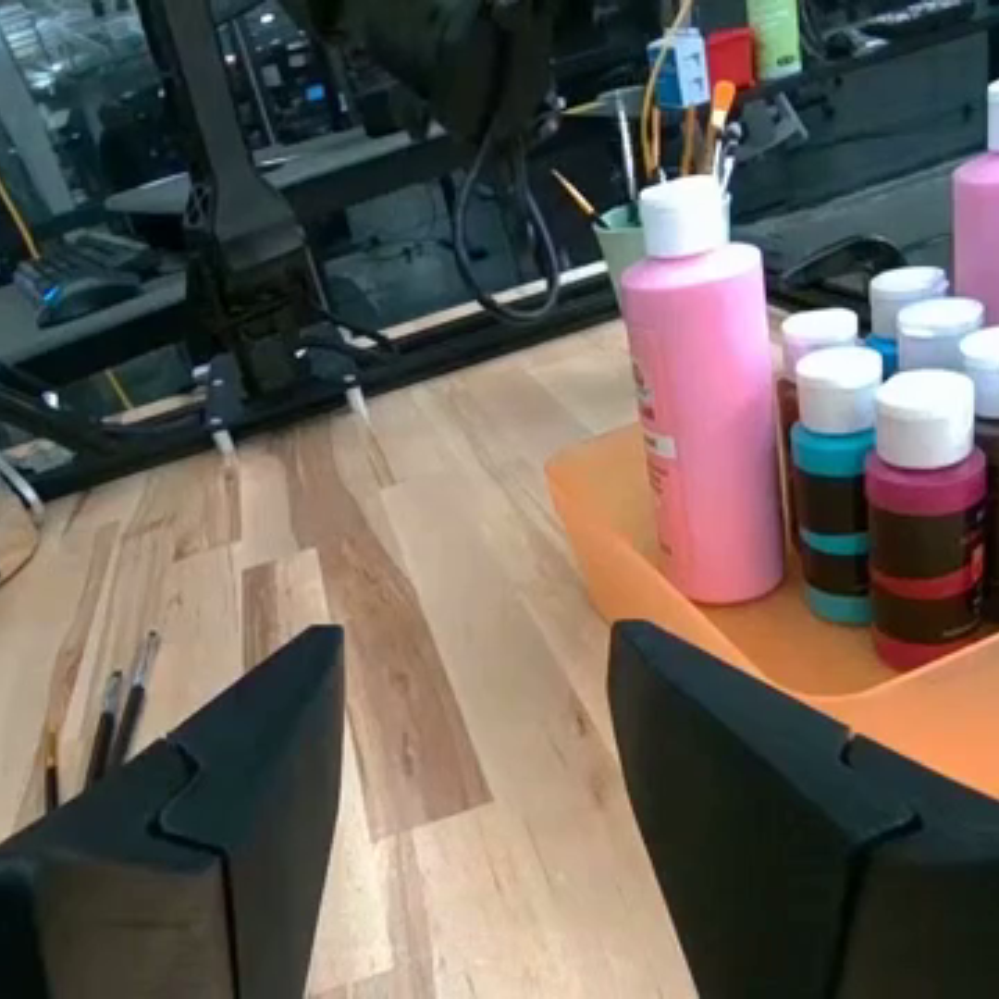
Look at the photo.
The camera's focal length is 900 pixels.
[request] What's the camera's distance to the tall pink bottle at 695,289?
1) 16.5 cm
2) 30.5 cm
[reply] 2
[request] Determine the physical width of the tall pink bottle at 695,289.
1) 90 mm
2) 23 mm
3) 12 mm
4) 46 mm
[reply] 4
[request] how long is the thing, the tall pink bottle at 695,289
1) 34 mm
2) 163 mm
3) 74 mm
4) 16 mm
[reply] 2
